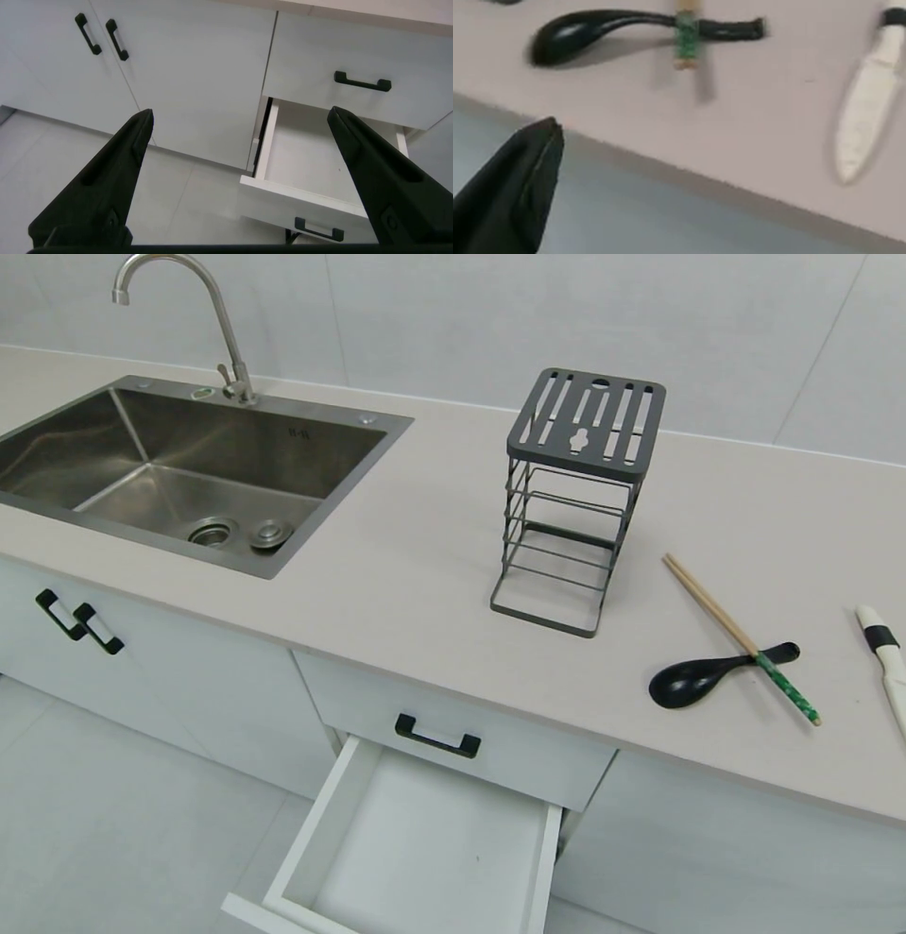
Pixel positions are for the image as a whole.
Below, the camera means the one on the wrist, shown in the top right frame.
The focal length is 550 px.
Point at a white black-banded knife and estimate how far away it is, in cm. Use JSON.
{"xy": [873, 108], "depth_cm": 32.8}
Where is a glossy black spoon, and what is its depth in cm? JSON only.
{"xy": [578, 37], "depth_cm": 36.3}
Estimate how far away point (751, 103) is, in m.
0.343
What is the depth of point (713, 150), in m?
0.311
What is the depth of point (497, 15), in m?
0.417
